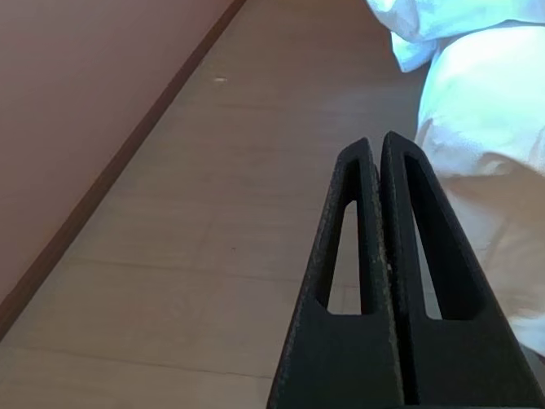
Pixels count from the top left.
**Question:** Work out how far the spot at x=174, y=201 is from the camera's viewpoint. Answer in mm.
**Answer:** roughly 1156 millimeters

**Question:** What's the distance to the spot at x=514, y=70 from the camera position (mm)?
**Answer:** roughly 400 millimeters

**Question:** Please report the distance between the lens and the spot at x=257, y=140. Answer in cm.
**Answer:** roughly 129.5 centimeters

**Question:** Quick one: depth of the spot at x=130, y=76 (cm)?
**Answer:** roughly 127.2 centimeters

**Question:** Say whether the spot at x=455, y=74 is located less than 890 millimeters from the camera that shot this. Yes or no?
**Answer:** yes

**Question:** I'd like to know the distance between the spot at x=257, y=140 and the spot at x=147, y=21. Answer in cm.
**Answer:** roughly 40.3 centimeters

